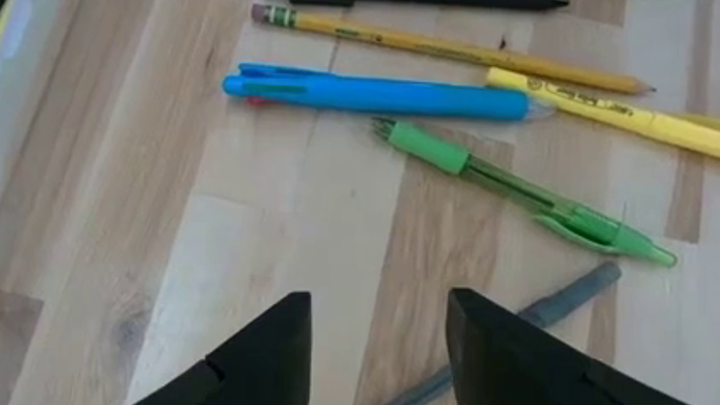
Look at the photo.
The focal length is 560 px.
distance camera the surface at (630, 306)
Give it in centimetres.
About 23.9 cm.
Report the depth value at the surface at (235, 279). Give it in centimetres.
That's 22.7 cm.
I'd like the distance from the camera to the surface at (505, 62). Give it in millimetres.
263 mm, roughly.
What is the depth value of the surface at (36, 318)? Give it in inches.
The surface at (36, 318) sits about 8.5 in away.
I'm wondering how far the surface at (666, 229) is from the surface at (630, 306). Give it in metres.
About 0.040 m.
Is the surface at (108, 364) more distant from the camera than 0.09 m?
yes
